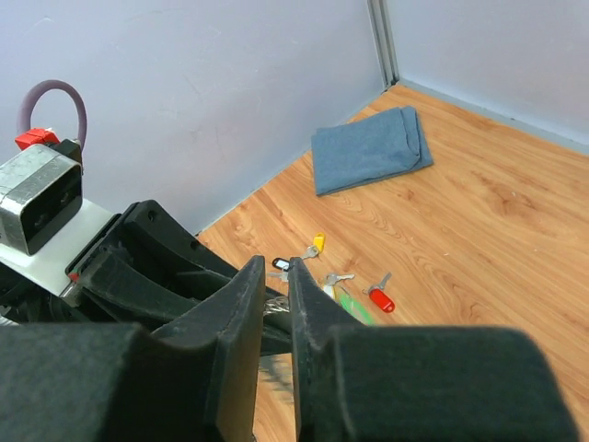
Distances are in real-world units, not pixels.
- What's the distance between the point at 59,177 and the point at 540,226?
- 634 mm.
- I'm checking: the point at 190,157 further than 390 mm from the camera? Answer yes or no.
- Yes.
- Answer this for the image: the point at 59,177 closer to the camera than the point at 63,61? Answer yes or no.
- Yes.
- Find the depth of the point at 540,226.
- 556 mm.
